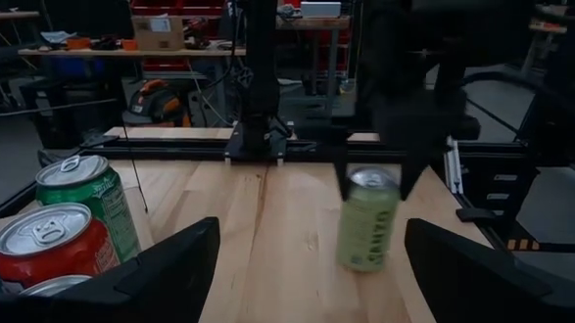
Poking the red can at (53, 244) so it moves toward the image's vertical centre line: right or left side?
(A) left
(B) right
A
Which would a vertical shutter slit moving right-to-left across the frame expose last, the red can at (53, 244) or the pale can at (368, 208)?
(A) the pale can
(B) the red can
B
